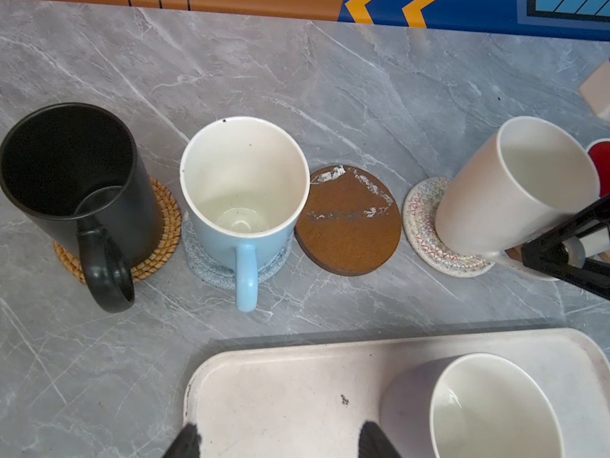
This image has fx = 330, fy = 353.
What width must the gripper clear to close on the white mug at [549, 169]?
about 7.4 centimetres
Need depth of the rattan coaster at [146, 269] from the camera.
about 28.9 centimetres
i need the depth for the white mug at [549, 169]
about 27.9 centimetres
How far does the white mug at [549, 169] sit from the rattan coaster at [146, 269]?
about 35.1 centimetres
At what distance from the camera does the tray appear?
about 26.8 centimetres
